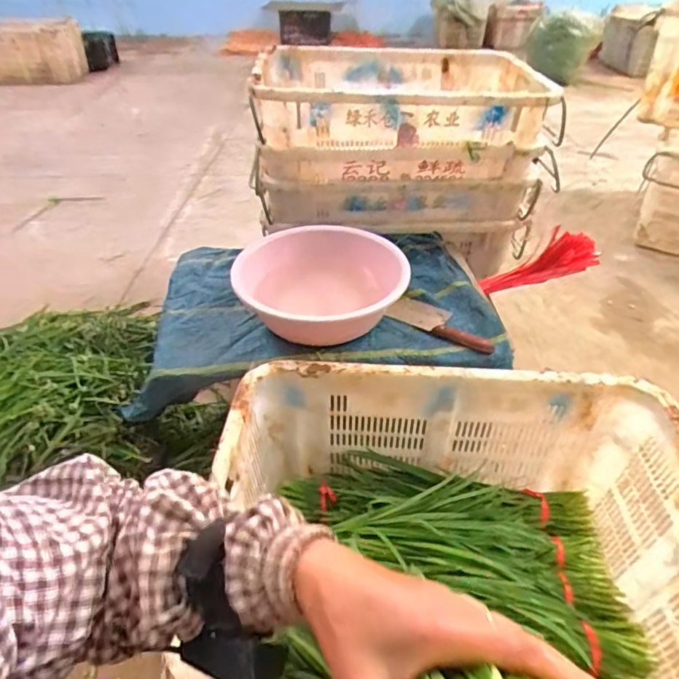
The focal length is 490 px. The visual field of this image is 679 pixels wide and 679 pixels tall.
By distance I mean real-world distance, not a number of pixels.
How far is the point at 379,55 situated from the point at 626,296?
1060 millimetres

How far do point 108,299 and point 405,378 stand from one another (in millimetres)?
1122

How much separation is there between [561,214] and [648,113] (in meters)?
0.47

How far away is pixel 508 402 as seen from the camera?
821 mm

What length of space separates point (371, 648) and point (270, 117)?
39.86 inches

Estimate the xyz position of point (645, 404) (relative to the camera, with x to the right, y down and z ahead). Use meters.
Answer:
(0.480, 0.102, 0.770)

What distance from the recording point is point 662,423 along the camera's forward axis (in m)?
0.75

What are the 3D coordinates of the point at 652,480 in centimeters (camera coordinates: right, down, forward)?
(48.9, 22.1, 76.7)

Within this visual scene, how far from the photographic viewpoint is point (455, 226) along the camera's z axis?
122.3 cm

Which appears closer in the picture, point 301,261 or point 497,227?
point 301,261

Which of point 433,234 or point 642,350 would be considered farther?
point 642,350

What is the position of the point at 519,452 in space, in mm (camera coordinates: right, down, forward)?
(330, 207, 896)

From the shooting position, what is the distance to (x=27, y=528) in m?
0.28

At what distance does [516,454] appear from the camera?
899 millimetres

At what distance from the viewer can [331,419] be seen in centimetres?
87.4

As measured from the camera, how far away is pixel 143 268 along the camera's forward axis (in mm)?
1574

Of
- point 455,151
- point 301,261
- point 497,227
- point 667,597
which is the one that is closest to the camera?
point 667,597

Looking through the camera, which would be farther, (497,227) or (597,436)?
(497,227)

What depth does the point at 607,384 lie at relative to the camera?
0.78m

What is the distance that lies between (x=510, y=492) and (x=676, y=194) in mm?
1379

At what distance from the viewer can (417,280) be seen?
1107mm

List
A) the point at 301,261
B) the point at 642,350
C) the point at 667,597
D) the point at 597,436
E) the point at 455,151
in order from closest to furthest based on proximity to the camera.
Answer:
1. the point at 667,597
2. the point at 597,436
3. the point at 301,261
4. the point at 455,151
5. the point at 642,350

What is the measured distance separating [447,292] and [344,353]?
0.30 m
